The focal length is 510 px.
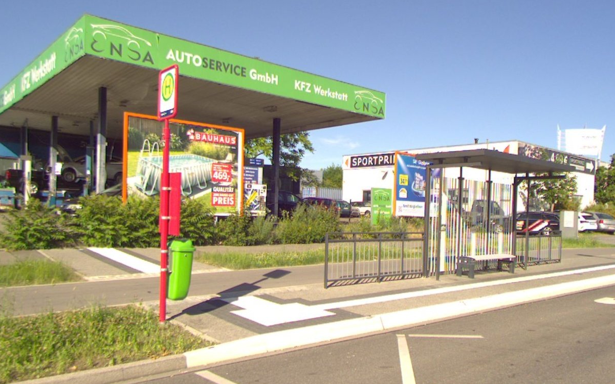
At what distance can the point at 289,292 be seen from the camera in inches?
329

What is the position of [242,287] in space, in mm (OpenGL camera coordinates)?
(-1112, -1570, -8655)

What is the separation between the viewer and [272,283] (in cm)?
905

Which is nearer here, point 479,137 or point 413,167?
point 413,167

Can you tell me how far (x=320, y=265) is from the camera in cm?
1183

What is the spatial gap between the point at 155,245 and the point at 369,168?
36.5m

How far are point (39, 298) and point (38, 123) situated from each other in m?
24.6

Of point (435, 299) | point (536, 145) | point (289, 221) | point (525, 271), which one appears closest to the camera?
point (435, 299)

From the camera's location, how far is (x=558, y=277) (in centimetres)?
1149

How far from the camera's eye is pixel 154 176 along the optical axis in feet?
47.5

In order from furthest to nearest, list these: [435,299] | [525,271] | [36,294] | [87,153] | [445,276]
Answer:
[87,153]
[525,271]
[445,276]
[435,299]
[36,294]

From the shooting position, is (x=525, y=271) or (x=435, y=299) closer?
(x=435, y=299)

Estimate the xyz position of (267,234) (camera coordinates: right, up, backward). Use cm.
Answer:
(-131, -135, -1661)

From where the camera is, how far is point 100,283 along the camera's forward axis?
28.0ft

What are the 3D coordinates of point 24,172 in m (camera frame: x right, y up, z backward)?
(-14.18, 0.93, -25.54)

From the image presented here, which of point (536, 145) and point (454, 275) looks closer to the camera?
point (454, 275)

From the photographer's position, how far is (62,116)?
2439 cm

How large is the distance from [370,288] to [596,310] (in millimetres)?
3739

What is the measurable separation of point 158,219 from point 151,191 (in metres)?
0.84

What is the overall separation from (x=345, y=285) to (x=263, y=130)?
19.4 meters

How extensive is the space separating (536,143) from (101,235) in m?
35.0

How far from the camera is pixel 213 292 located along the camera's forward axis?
807 cm

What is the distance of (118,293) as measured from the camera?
771 centimetres
